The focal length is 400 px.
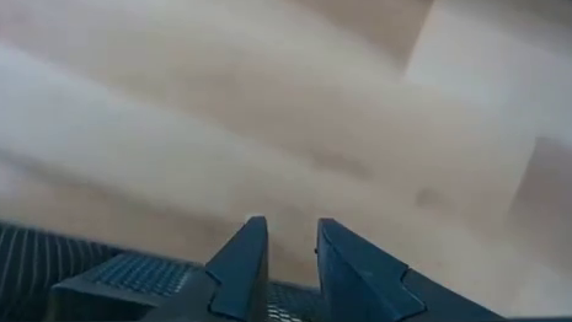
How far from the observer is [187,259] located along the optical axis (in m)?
0.138

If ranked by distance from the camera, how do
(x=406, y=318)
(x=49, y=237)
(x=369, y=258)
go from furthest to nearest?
1. (x=49, y=237)
2. (x=369, y=258)
3. (x=406, y=318)

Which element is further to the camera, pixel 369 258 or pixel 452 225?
pixel 452 225

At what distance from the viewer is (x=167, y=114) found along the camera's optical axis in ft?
0.458

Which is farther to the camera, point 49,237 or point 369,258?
point 49,237

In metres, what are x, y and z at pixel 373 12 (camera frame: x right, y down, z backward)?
(0.030, -0.052, -0.143)

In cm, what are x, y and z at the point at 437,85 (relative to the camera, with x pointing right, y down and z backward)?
(5.3, -2.6, -14.3)

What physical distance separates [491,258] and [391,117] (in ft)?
0.197

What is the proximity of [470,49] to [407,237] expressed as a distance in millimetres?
69

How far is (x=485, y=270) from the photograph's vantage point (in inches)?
5.58

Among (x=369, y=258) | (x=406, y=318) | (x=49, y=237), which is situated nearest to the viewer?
(x=406, y=318)

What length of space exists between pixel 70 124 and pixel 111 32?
3.6 centimetres

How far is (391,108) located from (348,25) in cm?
3.3

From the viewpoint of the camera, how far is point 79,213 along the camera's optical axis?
0.451ft

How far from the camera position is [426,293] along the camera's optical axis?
0.222 feet

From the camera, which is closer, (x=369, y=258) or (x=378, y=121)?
(x=369, y=258)

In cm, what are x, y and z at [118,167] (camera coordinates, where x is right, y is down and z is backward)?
(-5.9, 0.2, -13.8)

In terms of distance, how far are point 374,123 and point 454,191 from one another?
1.43 inches

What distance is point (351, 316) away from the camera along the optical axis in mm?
81

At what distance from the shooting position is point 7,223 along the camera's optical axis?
0.449ft

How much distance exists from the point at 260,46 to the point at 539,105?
10.0 cm

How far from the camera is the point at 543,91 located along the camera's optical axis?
14.5 cm

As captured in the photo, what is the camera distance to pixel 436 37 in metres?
0.144
